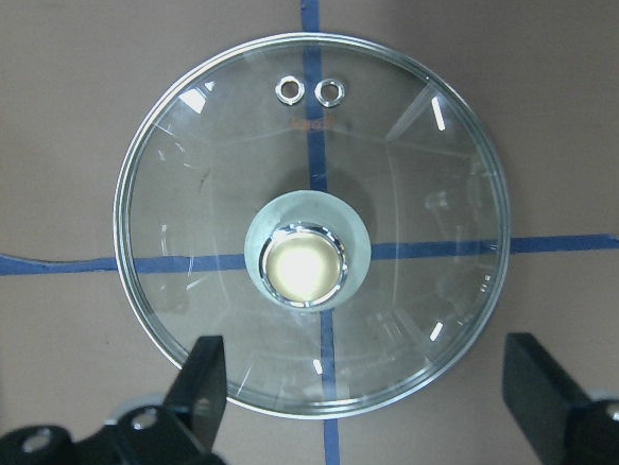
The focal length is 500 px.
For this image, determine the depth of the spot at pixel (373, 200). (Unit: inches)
11.7
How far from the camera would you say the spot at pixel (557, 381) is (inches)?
4.5
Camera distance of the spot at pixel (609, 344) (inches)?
12.2
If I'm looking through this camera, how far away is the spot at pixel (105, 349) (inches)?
13.0
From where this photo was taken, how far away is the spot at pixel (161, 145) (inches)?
11.6
